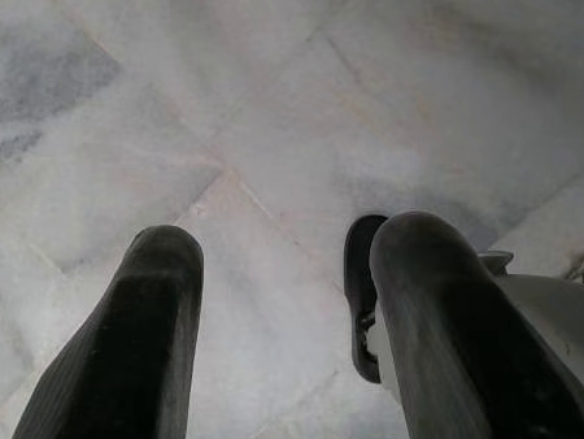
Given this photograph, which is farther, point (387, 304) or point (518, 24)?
point (518, 24)

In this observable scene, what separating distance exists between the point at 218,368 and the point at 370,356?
185 millimetres

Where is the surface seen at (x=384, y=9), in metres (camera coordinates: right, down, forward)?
(0.106, -0.242, 0.620)

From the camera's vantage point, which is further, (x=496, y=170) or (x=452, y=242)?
(x=496, y=170)

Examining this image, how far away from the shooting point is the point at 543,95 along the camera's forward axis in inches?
24.28

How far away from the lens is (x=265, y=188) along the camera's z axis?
0.63 m

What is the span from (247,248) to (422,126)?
0.818 ft

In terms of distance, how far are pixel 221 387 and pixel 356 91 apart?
39.3cm

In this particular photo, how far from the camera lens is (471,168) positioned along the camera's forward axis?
62.2cm

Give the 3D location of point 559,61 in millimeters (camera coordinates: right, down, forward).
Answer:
(299, -177, 615)

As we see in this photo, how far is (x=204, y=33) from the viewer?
62.7 centimetres

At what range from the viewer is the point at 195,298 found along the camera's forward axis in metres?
0.08

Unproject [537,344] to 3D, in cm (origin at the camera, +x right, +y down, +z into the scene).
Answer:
(3.0, 1.6, 6.7)

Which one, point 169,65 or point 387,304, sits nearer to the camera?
point 387,304

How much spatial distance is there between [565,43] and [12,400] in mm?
799

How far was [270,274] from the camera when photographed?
2.090 feet

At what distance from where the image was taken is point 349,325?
24.93 inches

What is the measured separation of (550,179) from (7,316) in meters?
0.68

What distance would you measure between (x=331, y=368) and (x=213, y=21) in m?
0.44

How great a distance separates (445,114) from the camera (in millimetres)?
623

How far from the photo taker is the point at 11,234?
651 mm
